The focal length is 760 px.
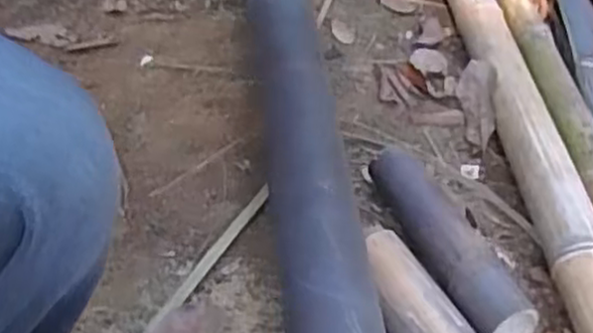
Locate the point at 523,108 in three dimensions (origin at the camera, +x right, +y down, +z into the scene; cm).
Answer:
(25.3, -6.4, 83.0)

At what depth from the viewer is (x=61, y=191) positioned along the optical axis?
299mm

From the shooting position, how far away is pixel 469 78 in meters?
0.91

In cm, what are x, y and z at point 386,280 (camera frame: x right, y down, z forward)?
(8.2, 10.2, 68.5)

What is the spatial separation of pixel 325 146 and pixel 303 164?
2.5 cm

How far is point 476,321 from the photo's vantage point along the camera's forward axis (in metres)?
0.69

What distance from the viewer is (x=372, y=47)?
3.296 feet

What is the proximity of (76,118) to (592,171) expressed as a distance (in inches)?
24.10

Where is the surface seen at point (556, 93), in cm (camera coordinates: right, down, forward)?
(29.7, -8.3, 84.9)

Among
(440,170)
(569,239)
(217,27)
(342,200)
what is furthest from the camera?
(217,27)

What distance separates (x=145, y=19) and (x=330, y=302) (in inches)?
23.24

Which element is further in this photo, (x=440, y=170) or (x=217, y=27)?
(x=217, y=27)

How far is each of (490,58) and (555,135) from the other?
0.508 ft

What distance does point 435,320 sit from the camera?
654 mm

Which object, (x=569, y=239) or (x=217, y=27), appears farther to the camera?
(x=217, y=27)

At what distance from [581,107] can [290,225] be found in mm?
397

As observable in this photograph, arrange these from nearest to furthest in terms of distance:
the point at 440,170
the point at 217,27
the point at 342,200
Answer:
the point at 342,200
the point at 440,170
the point at 217,27

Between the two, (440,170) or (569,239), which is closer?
(569,239)

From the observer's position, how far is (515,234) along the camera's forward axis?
0.80m

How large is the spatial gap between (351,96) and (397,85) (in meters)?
0.06

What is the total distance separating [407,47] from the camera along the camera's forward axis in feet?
3.30

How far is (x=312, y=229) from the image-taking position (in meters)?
0.61

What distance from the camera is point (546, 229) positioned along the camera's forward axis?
28.51 inches
